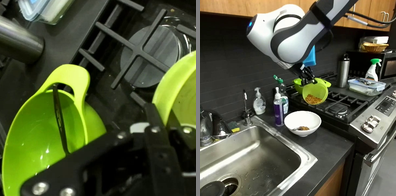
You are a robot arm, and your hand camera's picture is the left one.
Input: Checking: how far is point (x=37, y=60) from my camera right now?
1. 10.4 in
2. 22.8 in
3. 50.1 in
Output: 2. 22.8 in
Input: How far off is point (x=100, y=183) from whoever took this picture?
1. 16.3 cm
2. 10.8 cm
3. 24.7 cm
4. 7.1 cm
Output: 2. 10.8 cm
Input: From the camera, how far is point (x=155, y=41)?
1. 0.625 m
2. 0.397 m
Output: 2. 0.397 m
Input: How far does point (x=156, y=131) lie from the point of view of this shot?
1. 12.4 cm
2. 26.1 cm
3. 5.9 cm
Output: 1. 12.4 cm
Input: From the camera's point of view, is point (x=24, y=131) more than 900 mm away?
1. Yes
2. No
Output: 2. No
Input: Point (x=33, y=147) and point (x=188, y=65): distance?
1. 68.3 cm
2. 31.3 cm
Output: 2. 31.3 cm
